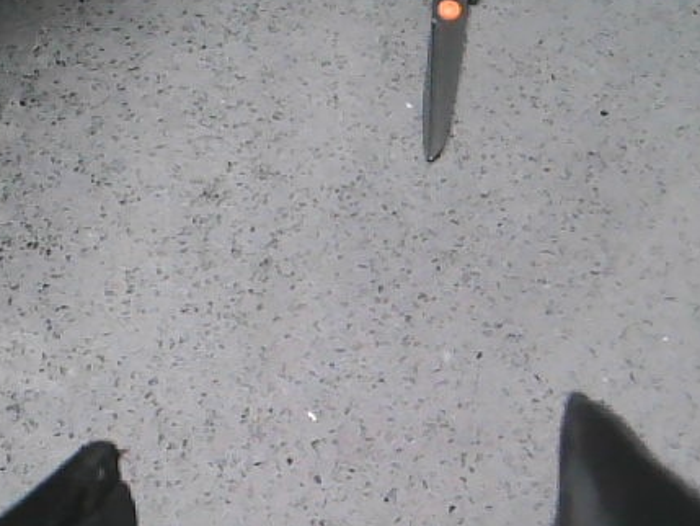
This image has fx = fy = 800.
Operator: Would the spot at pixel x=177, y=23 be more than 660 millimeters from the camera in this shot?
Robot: no
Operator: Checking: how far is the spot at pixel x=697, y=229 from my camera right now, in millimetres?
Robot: 313 millimeters
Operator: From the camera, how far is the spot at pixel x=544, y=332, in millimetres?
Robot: 281 millimeters
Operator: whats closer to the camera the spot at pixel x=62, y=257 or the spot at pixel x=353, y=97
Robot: the spot at pixel x=62, y=257
